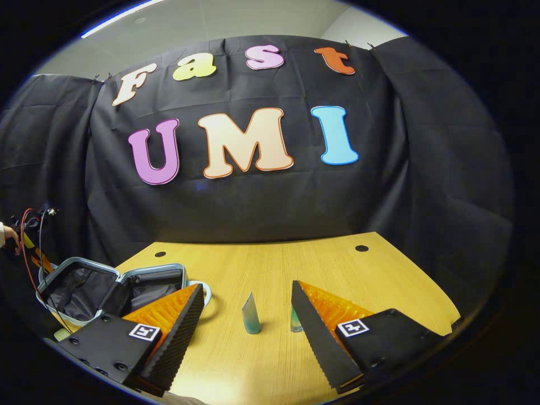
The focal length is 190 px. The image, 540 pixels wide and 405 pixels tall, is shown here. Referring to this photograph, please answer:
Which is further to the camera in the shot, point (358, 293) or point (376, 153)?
point (376, 153)

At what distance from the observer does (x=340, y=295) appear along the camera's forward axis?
392 millimetres

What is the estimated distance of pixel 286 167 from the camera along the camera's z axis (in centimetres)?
69.6

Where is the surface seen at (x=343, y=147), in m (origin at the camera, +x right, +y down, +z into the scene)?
(0.316, -0.262, 0.681)

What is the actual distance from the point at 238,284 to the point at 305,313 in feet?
1.415

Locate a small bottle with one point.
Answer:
[296, 322]

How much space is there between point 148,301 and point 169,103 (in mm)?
909

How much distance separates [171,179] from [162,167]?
0.075 meters

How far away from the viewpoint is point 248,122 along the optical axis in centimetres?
68.0

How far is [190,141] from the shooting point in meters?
0.664

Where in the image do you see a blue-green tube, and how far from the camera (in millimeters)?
(251,315), 263 millimeters

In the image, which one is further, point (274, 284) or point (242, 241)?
point (242, 241)

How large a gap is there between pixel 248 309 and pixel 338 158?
2.221 feet

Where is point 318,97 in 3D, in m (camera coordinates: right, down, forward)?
(0.235, -0.531, 0.663)

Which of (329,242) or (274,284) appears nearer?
(274,284)

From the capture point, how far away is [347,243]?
683mm

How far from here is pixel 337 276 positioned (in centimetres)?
48.1

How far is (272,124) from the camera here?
67.8 cm

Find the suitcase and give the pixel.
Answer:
[95, 292]

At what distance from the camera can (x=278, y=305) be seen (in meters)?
0.383
